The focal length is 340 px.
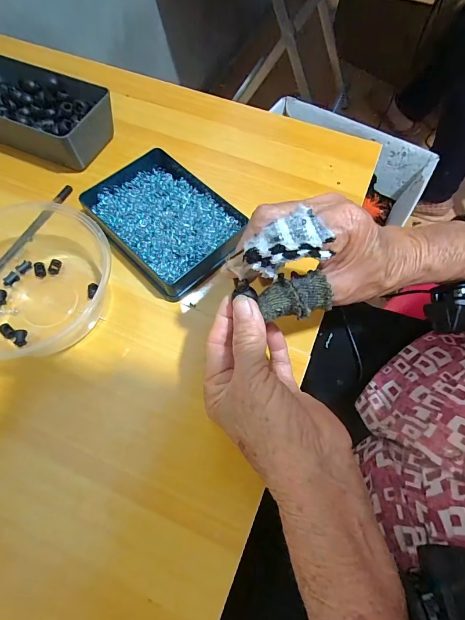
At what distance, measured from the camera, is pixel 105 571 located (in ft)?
0.785

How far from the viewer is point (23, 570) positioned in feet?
0.779

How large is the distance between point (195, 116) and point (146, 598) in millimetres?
493

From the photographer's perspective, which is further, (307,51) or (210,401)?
(307,51)

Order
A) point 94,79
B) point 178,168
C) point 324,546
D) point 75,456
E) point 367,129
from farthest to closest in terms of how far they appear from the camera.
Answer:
point 367,129 > point 94,79 > point 178,168 > point 75,456 > point 324,546

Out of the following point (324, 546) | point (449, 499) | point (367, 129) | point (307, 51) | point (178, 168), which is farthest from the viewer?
point (307, 51)

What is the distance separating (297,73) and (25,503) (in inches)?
46.07

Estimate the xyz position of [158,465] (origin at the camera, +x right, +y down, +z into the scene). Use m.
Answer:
(-0.058, 0.122, 0.268)

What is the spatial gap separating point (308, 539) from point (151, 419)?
15.3 cm

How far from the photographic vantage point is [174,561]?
242 millimetres

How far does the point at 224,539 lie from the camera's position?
0.801ft

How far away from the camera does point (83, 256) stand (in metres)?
0.347

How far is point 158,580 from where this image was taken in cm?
23.7

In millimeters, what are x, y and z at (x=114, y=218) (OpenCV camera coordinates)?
(-121, -94, 352)

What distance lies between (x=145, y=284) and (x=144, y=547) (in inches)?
8.50

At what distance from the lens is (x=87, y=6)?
2.039 ft

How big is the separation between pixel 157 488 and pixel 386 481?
0.593 feet

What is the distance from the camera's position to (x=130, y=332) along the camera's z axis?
0.315 meters

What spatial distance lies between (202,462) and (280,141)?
374mm

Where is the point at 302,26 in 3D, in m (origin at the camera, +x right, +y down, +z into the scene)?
(0.201, -0.809, 0.975)

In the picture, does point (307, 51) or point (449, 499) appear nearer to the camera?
point (449, 499)

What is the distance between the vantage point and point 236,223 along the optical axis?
342mm

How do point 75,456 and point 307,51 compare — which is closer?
point 75,456
